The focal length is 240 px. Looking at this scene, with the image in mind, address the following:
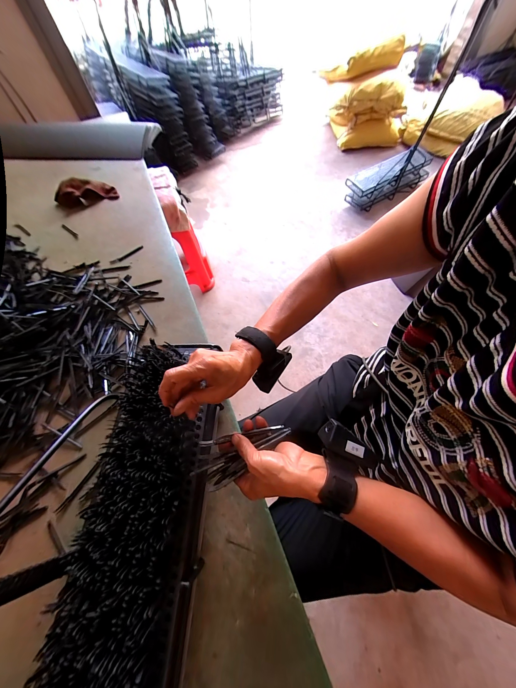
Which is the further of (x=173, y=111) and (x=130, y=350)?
(x=173, y=111)

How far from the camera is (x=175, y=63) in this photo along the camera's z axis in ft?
3.975

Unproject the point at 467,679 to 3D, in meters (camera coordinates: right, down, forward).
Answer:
(0.550, 0.881, 0.636)

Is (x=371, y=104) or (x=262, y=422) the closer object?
(x=262, y=422)

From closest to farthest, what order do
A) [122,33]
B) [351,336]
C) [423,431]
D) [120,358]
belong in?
[423,431]
[120,358]
[351,336]
[122,33]

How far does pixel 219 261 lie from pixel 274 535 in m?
1.264

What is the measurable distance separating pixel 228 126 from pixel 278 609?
7.566ft

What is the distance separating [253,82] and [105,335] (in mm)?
1947

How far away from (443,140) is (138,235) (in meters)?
2.137

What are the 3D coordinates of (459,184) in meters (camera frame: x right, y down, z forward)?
(0.170, -0.134, 0.204)

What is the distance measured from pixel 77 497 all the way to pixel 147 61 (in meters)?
1.975

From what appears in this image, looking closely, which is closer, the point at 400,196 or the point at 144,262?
the point at 144,262

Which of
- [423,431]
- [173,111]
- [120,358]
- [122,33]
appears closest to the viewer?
[423,431]

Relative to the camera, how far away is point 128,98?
53.04 inches

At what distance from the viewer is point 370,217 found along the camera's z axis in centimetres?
151.1

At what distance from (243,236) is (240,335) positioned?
1.249 meters

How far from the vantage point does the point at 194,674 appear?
30.6 centimetres

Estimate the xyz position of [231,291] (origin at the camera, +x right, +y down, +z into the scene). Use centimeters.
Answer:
(-14.0, -27.3, 126.6)

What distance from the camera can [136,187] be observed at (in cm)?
75.7

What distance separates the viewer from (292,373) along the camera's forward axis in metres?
1.074

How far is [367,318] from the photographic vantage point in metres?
1.175

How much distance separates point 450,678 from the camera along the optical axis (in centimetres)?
66.0

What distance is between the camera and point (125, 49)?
128.8 cm
